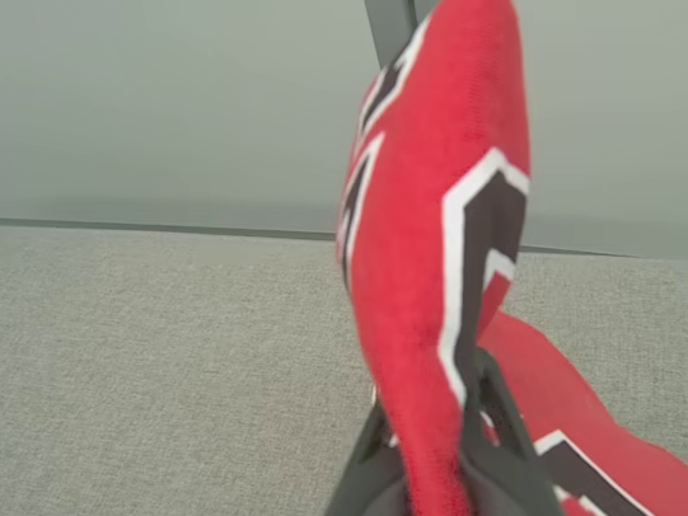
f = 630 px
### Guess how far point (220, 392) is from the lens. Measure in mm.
376mm.

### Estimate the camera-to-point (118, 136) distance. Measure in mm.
810mm.

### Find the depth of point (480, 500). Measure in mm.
69mm.

